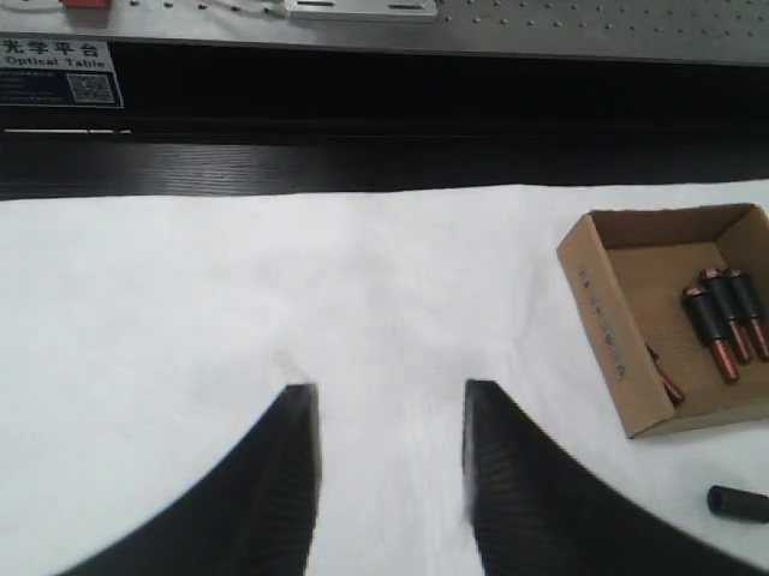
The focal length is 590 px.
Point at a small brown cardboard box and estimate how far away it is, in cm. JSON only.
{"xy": [629, 263], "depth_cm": 47.1}
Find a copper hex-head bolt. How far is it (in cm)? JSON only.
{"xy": [698, 303], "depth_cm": 44.3}
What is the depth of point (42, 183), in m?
0.43
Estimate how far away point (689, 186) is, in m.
0.53
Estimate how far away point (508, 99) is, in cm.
52.4
